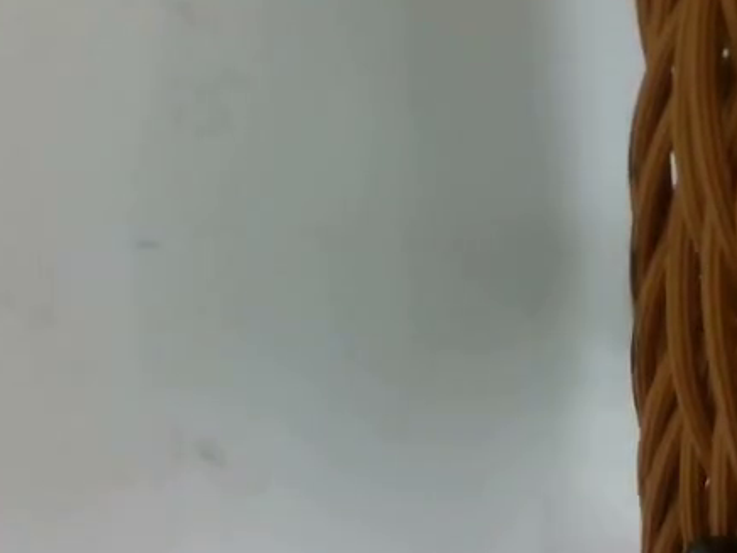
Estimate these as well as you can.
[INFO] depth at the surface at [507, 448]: 0.34 m
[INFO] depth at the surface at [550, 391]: 0.35 m
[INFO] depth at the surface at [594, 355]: 0.36 m
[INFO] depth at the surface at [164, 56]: 0.28 m
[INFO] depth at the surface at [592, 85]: 0.36 m
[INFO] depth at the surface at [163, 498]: 0.27 m
